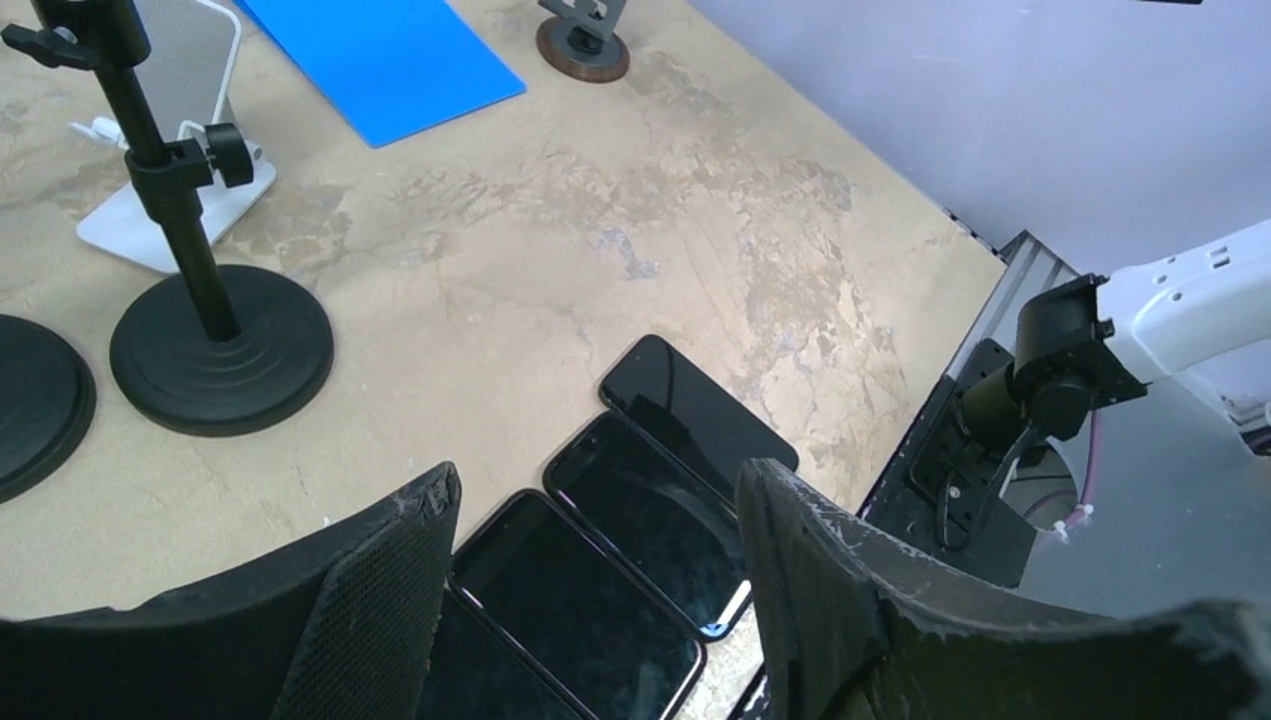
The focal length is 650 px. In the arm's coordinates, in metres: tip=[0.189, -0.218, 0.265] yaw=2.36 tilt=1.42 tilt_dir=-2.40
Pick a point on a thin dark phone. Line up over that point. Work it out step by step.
Thin dark phone: pixel (655, 386)
Where the gripper would land: (497, 651)
Gap right in the picture ≈ 0.090 m
Gap up in the picture ≈ 0.180 m
Picture right, in the arm's axes = (cos(yaw), sin(yaw)) = (cos(2.36), sin(2.36)) = (-0.710, 0.704)
Picture up, in the arm's axes = (-sin(yaw), cos(yaw)) = (-0.704, -0.710)
Move = gap right * picture right + gap up * picture up = 0.090 * (-0.710, 0.704) + 0.180 * (-0.704, -0.710) = (-0.191, -0.064) m
Target = tip + move = (0.189, -0.218) + (-0.191, -0.064) = (-0.002, -0.282) m
Distance to move = sqrt((-0.191)^2 + (-0.064)^2) = 0.201 m
Already lined up (within 0.02 m)? 0.201 >= 0.02, so no
